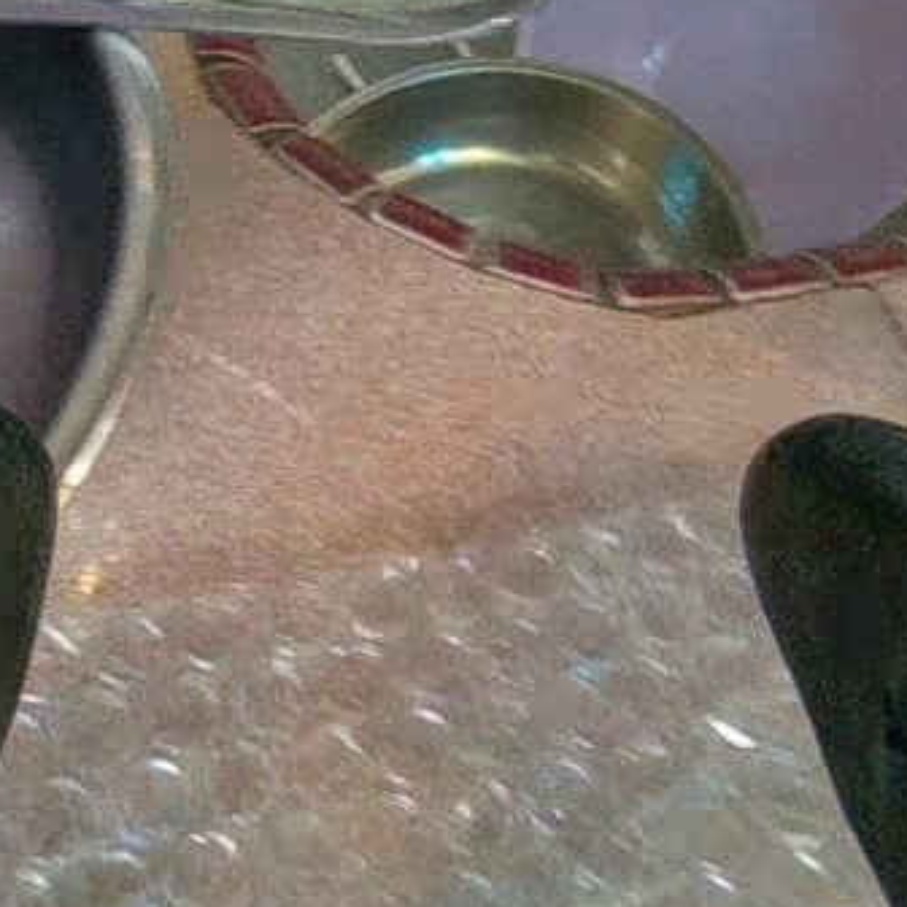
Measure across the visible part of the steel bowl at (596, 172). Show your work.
True size ≈ 13.9 cm
Edges: (342, 104), (751, 214)
Size in the image = sqrt((751 - 342)^2 + (214 - 104)^2) = 424 px
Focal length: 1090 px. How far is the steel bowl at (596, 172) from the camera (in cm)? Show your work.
Distance from the camera = focal length * true size / size in the image = 1090 * 13.9 / 424 = 35.7 cm
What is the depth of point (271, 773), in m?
0.138
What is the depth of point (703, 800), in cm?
14.2
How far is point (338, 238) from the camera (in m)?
0.183
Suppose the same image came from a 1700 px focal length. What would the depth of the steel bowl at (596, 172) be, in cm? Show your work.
Distance from the camera = focal length * true size / size in the image = 1700 * 13.9 / 424 = 55.7 cm
